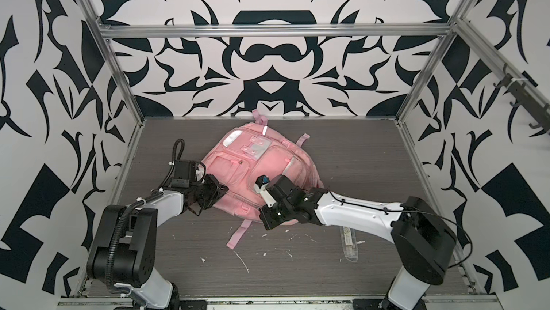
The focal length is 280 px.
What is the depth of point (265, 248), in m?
0.879
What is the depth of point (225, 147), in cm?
104.4
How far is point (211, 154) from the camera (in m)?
1.039
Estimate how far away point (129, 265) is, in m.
0.455
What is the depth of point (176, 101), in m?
1.209
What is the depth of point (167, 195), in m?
0.637
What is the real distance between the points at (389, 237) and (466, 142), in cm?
60.5
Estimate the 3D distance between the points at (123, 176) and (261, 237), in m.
0.604
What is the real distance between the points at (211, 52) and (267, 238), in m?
0.700
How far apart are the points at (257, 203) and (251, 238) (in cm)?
11.9
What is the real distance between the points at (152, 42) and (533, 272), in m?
1.306
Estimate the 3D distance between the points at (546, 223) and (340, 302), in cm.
53.3
